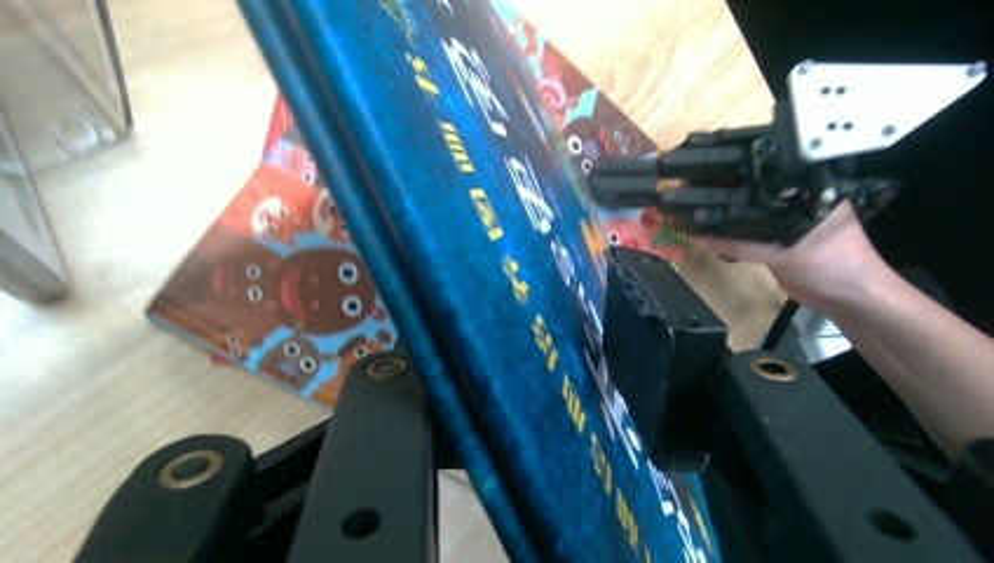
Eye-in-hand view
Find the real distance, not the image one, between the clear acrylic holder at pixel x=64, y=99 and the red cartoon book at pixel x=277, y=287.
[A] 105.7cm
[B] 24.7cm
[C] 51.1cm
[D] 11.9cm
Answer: [D]
